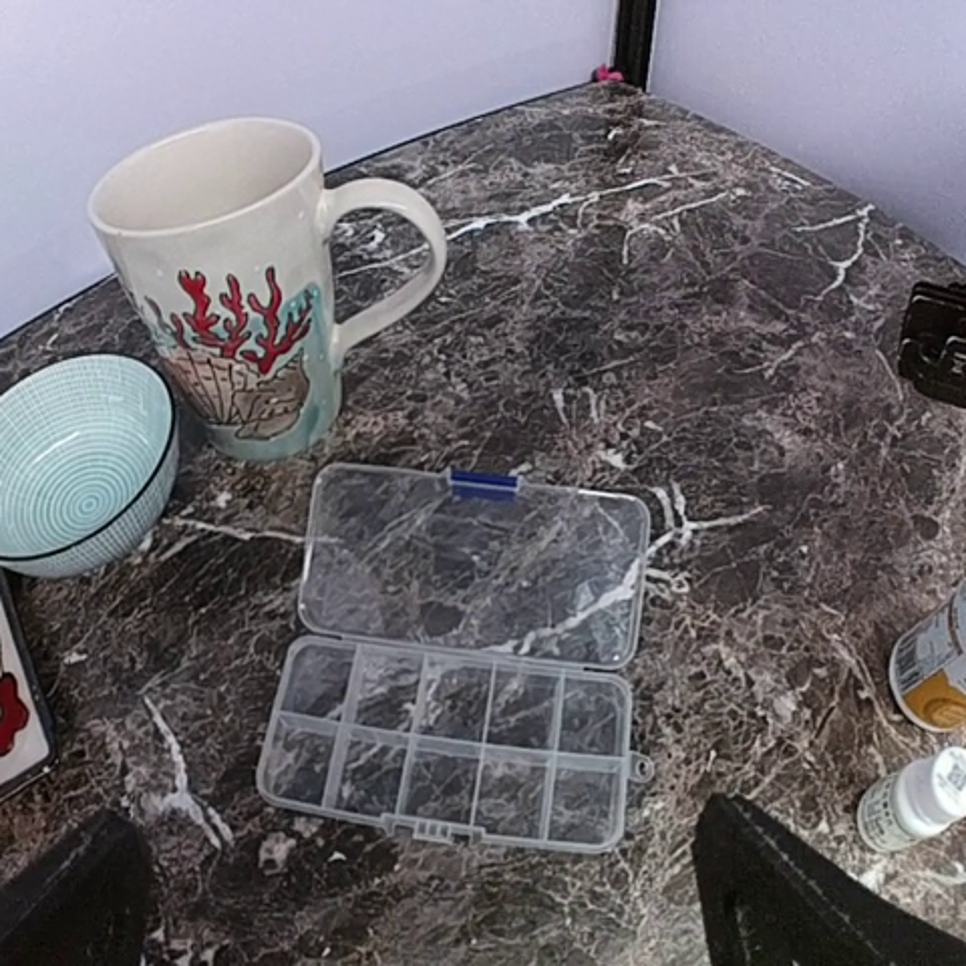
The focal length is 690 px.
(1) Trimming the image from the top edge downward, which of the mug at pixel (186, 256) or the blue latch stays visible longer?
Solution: the blue latch
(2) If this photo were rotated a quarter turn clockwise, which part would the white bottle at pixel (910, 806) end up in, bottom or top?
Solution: bottom
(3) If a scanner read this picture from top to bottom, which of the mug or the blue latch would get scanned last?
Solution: the blue latch
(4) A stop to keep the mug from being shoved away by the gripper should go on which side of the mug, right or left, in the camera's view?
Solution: left
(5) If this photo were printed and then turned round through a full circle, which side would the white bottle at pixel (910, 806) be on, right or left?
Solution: right
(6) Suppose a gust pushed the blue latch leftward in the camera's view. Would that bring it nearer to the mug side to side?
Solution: yes
